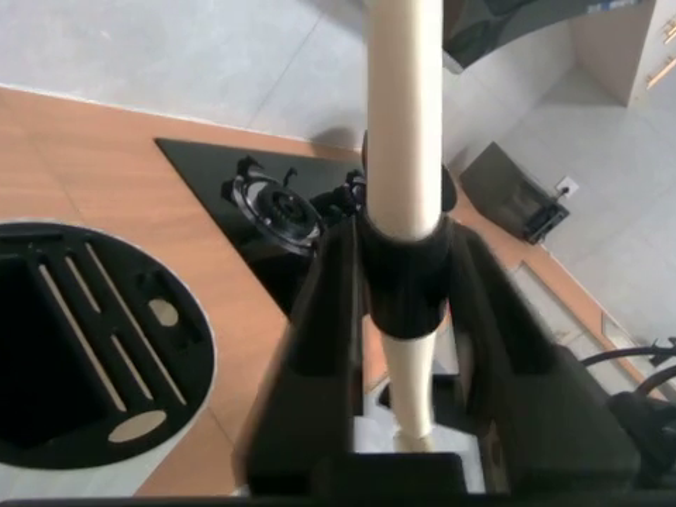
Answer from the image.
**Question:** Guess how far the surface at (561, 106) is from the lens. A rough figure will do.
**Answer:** 1855 mm

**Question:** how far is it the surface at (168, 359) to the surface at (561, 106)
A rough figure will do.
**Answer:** 2016 mm

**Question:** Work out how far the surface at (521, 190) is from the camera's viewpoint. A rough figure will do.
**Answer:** 1684 mm

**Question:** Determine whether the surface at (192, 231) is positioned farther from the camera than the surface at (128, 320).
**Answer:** yes

